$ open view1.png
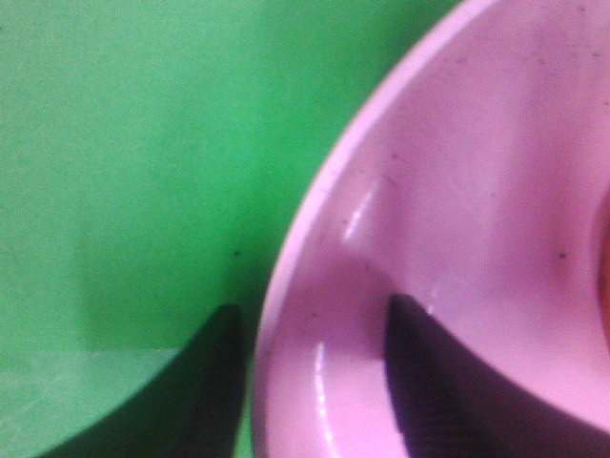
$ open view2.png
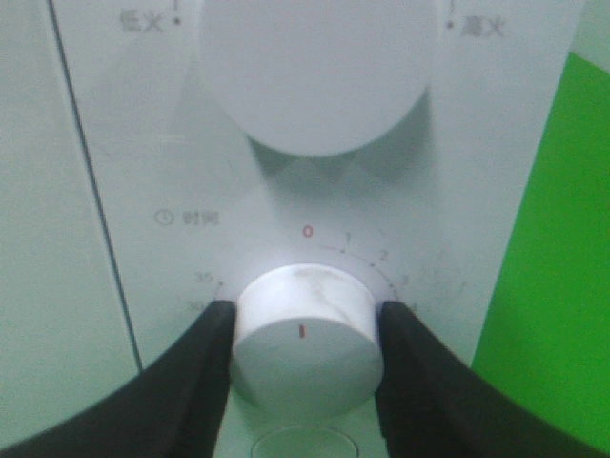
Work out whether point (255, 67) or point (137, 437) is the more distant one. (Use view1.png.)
point (255, 67)
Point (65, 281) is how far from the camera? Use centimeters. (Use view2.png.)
11.3 centimetres
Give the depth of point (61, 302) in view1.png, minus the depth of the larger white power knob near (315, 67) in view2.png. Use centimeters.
4.0 centimetres
